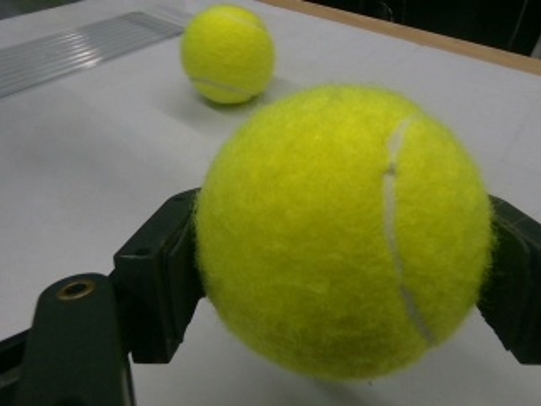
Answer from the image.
Give me the width of the tennis ball at (344, 212), please. (in meters) Answer in JSON.
Answer:
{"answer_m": 0.060}
What's the distance from my viewpoint to the tennis ball at (344, 212)? (in meters) Answer in JSON.
Answer:
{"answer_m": 0.062}
